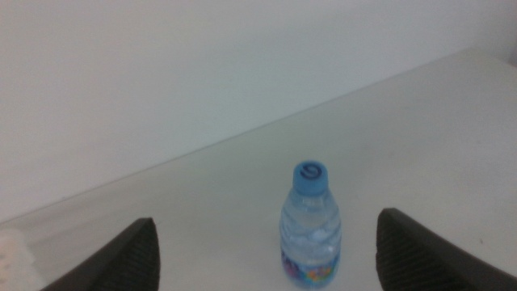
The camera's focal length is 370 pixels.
Q: Along the direction of approach, how far does the bottle seen at x=309, y=219 lie ahead of the tips?
A: 8.3 inches
Q: Sideways adjustment for the bottle seen at x=309, y=219?
A: Right 1.8 inches
